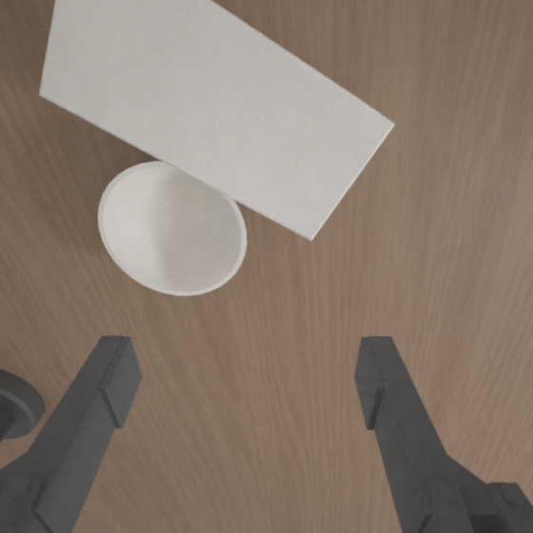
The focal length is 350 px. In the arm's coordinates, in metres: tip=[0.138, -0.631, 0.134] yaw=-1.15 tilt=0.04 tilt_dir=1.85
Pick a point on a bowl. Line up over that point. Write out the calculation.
Bowl: pixel (171, 229)
Where the gripper would land: (264, 223)
Error right in the picture ≈ -0.063 m
Error up in the picture ≈ -0.004 m
Picture right, in the arm's axes = (cos(yaw), sin(yaw)) = (cos(-1.15), sin(-1.15)) = (0.408, -0.913)
Picture up, in the arm's axes = (-sin(yaw), cos(yaw)) = (0.913, 0.408)
Move = error right × picture right + error up × picture up = -0.063 × (0.408, -0.913) + (-0.004) × (0.913, 0.408) = (-0.029, 0.056) m
Target = tip + move = (0.138, -0.631) + (-0.029, 0.056) = (0.109, -0.575) m
Distance to move = √((-0.029)² + 0.056²) = 0.063 m
Lined up already (within 0.02 m)? 0.063 ≥ 0.02, so no
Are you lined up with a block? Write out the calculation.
Block: pixel (212, 103)
Where the gripper would land: (264, 223)
Error right in the picture ≈ -0.012 m
Error up in the picture ≈ 0.085 m
Picture right, in the arm's axes = (cos(yaw), sin(yaw)) = (cos(-1.15), sin(-1.15)) = (0.408, -0.913)
Picture up, in the arm's axes = (-sin(yaw), cos(yaw)) = (0.913, 0.408)
Move = error right × picture right + error up × picture up = -0.012 × (0.408, -0.913) + 0.085 × (0.913, 0.408) = (0.073, 0.046) m
Target = tip + move = (0.138, -0.631) + (0.073, 0.046) = (0.211, -0.585) m
Distance to move = √(0.073² + 0.046²) = 0.086 m
Lined up (within 0.02 m)? 0.086 ≥ 0.02, so no
